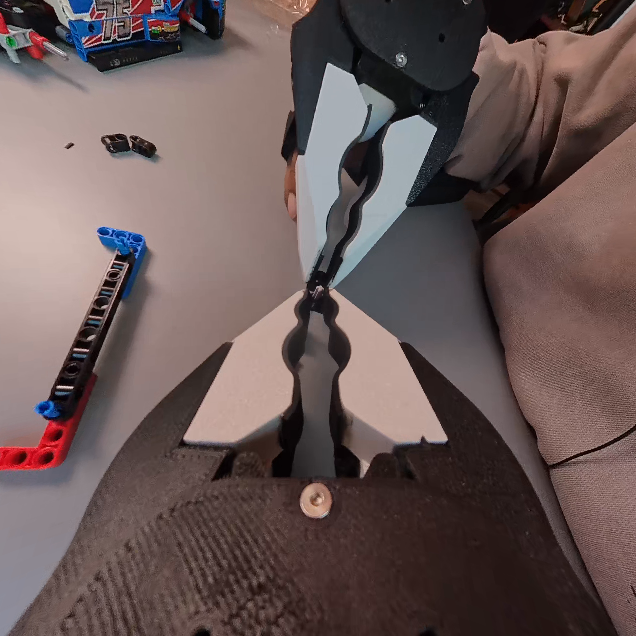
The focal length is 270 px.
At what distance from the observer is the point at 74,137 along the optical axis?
0.179 m

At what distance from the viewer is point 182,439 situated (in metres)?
0.064

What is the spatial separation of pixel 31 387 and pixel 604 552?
302 millimetres

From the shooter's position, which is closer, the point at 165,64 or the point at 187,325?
the point at 187,325

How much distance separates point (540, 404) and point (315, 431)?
16.6cm

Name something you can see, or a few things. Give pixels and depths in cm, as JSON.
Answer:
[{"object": "partly built car", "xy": [131, 31], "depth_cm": 22.8}, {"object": "black beam assembly", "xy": [89, 330], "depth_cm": 11.9}, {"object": "grey table", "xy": [206, 172], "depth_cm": 20.7}]

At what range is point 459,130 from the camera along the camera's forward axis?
0.144m

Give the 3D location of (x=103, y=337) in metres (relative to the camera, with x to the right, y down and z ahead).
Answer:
(-0.098, 0.009, 0.122)

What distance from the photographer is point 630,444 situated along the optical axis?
0.502ft

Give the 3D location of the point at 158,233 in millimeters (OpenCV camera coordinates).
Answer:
(-101, -54, 170)

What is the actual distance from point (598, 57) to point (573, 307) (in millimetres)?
209

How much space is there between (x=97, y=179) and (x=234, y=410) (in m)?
0.192

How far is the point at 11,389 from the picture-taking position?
0.369 feet

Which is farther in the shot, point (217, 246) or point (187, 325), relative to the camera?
point (217, 246)

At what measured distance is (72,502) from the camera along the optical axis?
4.10 inches

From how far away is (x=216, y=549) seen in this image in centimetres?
4.4

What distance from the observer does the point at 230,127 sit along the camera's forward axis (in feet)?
0.793

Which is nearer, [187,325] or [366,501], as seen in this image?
[366,501]
